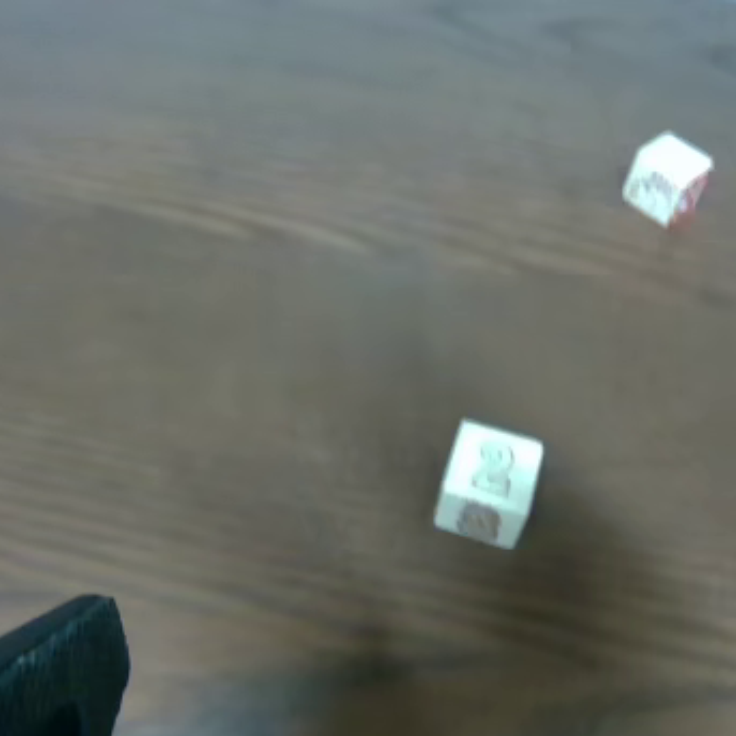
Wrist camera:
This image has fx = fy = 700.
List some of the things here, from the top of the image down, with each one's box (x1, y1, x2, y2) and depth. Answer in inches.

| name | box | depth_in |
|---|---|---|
| white letter cube | [622, 133, 712, 227] | 13.8 |
| white letter cube | [433, 421, 543, 549] | 9.3 |

